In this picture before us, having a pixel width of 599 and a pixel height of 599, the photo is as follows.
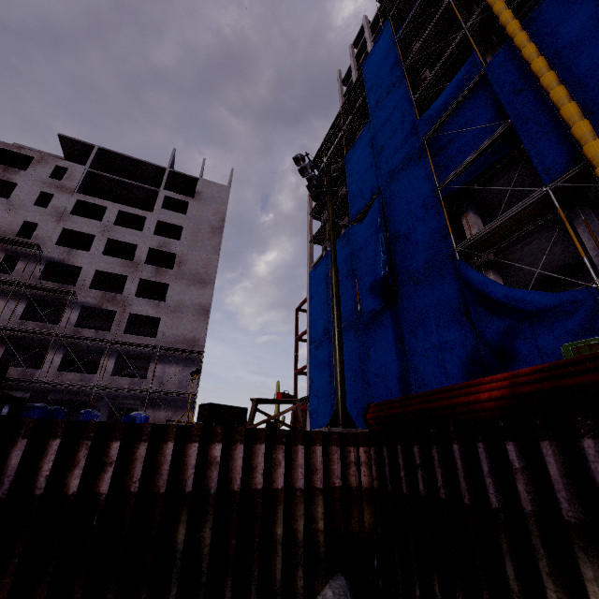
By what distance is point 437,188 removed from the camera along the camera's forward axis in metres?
15.8

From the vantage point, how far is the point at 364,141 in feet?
81.0

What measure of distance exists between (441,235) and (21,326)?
109 feet

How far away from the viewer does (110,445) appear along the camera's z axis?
233 inches

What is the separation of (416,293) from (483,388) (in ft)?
35.9

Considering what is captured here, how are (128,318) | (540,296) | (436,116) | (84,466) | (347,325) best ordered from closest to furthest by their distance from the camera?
(84,466), (540,296), (436,116), (347,325), (128,318)

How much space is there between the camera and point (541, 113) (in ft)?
37.2

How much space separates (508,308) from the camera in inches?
427

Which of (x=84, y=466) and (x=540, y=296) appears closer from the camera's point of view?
(x=84, y=466)

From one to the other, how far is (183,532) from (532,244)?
1560cm

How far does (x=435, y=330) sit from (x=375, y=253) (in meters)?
7.31

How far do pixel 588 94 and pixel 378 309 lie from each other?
1183cm

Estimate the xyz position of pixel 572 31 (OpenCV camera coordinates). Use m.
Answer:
(9.89, -9.72, 10.85)

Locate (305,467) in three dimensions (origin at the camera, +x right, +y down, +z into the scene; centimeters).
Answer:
(15, 405, 722)

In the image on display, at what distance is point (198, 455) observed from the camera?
254 inches

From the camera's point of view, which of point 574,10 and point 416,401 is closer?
point 416,401

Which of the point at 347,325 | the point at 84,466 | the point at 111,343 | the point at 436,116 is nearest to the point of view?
the point at 84,466

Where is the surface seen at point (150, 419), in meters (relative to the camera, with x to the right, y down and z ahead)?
(-13.20, 10.64, 26.48)

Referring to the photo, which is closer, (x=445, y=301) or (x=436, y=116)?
(x=445, y=301)

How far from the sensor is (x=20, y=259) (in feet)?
91.0

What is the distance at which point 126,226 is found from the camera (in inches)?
1449

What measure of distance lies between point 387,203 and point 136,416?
80.7 ft

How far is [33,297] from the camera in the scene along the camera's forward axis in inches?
1059
